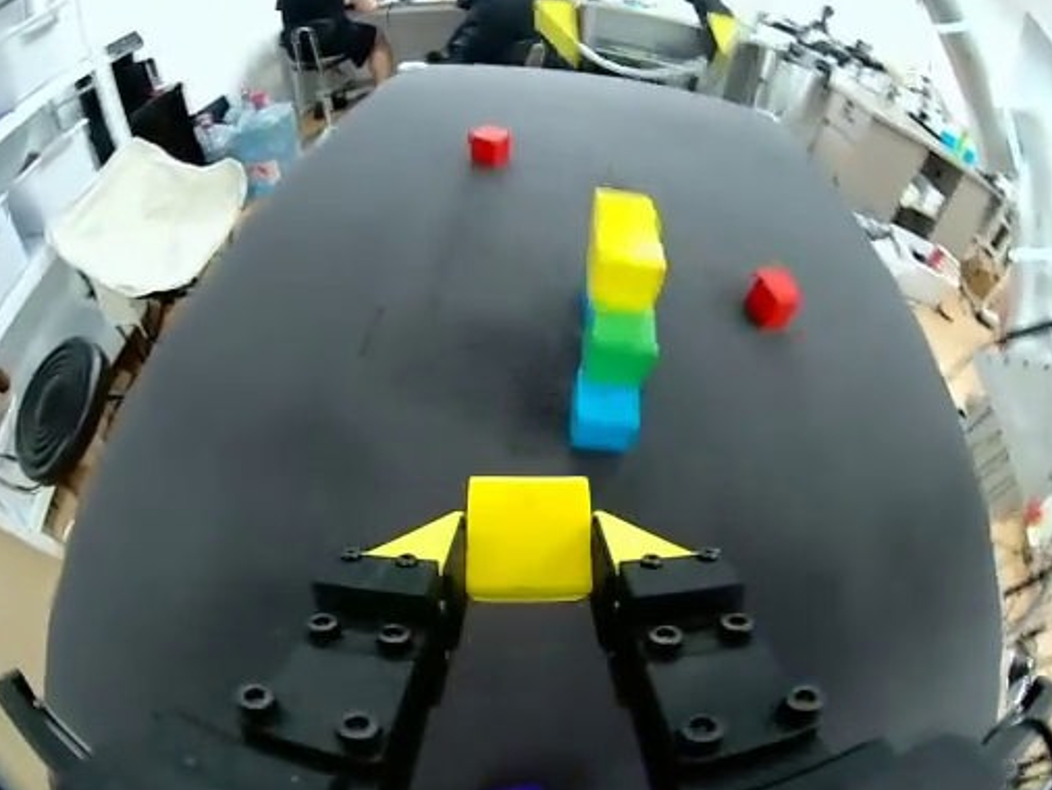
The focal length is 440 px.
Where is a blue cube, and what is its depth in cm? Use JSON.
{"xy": [606, 410], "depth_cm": 21.0}
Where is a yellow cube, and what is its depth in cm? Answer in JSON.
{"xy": [529, 524], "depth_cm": 10.1}
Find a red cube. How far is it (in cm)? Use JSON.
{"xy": [772, 296], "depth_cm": 27.5}
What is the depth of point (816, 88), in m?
1.555
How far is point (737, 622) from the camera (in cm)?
6.1
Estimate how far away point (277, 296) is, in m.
0.287
